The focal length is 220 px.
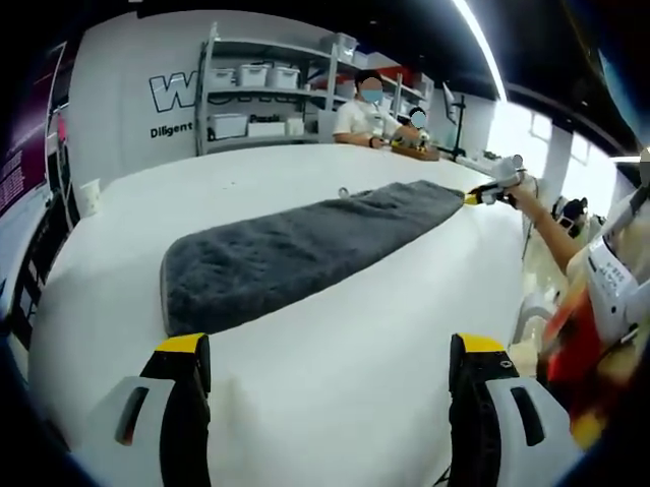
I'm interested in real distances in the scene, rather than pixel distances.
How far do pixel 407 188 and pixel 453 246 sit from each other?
0.233 m

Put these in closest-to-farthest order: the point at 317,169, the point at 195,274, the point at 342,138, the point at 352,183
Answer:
the point at 195,274, the point at 352,183, the point at 317,169, the point at 342,138

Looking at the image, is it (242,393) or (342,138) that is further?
(342,138)

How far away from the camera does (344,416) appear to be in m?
0.109

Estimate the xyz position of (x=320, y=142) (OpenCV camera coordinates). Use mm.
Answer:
(-38, -874, 1731)

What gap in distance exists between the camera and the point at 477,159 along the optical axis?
268.0 cm

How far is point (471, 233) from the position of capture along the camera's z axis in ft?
1.179

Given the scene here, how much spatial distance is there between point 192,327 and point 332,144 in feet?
4.538

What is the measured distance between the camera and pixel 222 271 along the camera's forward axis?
207 millimetres

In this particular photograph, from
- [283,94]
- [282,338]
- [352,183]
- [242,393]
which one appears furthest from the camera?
[283,94]

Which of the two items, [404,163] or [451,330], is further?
[404,163]

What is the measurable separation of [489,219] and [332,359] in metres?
0.552

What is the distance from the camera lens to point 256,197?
41.4 cm

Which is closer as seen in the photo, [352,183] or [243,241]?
[243,241]

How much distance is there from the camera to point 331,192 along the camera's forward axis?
46.7 cm

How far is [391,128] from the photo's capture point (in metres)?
1.570

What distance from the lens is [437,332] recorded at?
6.70 inches

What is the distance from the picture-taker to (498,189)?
41.0cm

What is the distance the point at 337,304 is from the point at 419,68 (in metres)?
5.889

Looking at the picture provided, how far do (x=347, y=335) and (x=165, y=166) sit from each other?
100.5cm

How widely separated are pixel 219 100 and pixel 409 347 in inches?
113.52

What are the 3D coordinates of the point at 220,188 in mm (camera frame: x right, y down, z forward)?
(-250, -131, 460)

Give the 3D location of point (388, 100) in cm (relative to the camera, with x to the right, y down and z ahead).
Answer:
(109.3, -251.1, 305.1)
